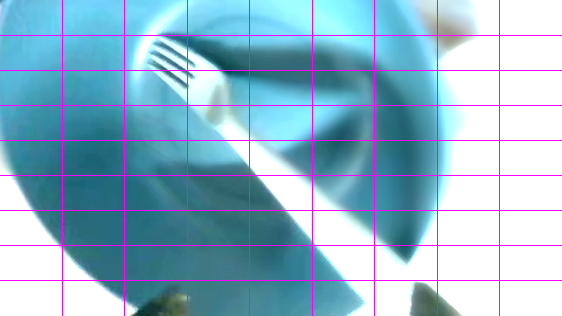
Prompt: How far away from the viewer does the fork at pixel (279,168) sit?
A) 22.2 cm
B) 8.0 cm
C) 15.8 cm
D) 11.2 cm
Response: C

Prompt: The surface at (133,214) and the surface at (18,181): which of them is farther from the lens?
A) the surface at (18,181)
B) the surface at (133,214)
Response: B

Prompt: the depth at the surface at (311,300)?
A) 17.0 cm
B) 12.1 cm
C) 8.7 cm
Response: A

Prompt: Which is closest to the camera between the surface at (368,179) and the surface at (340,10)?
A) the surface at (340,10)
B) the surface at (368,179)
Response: A

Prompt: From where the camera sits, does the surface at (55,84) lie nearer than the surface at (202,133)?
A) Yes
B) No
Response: A

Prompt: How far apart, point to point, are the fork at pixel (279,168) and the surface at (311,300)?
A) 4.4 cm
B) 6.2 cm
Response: B

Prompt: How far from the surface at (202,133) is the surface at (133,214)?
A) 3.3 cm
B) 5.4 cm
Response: B

